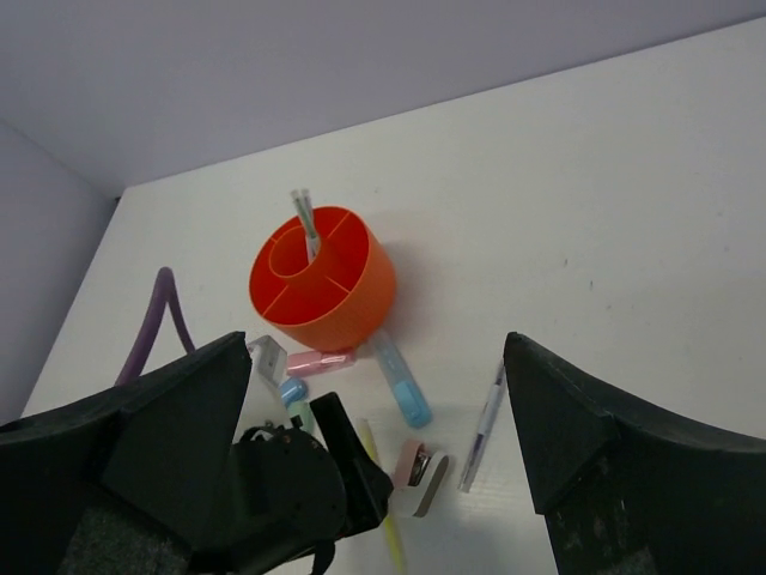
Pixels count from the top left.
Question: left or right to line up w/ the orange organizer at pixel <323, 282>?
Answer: Hmm, left.

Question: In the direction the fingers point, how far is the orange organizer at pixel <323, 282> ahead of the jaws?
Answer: About 22.8 centimeters along the axis.

